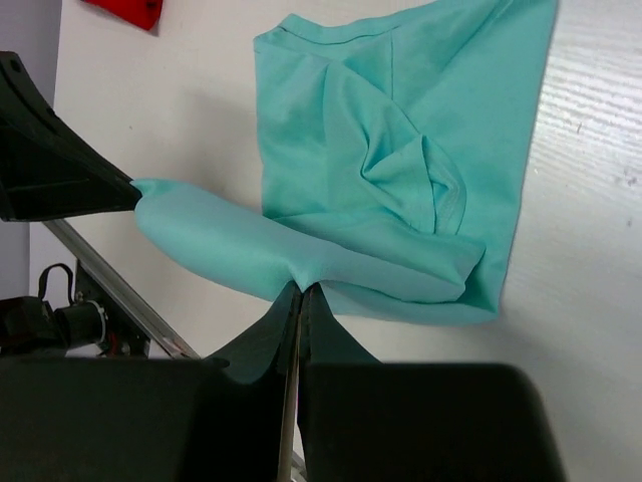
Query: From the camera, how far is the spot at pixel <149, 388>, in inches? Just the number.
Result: 1.3
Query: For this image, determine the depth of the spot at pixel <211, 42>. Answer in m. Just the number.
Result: 0.406
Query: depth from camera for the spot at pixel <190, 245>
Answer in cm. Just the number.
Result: 20.3
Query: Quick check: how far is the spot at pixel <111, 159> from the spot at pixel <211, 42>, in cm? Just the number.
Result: 25.1
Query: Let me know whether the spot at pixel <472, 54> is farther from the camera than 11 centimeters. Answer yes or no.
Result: yes
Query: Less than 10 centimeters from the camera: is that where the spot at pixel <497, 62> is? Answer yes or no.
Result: no
